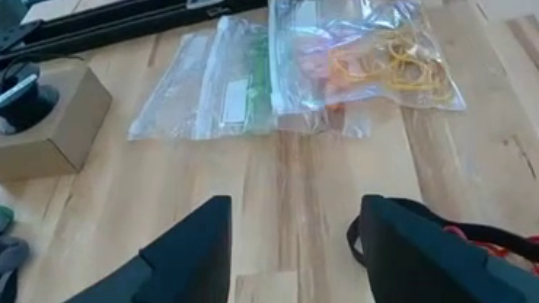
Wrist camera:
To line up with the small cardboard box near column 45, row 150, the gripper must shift left.
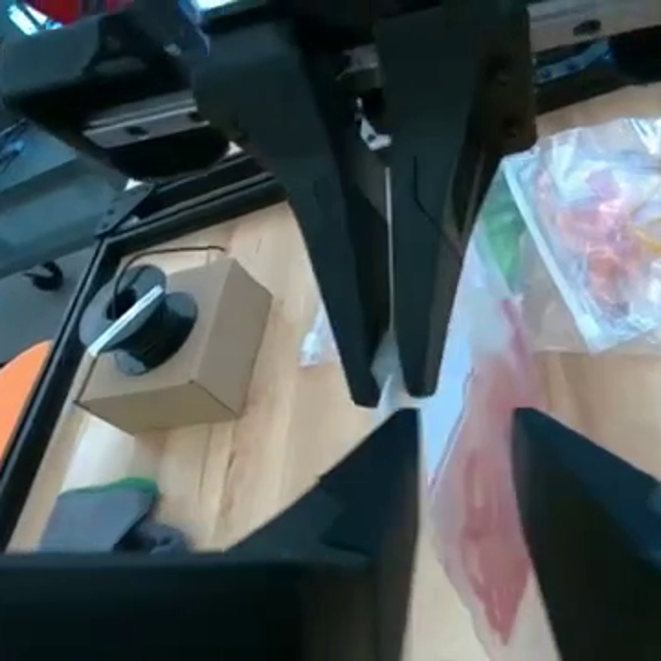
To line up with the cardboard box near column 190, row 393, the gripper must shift left.
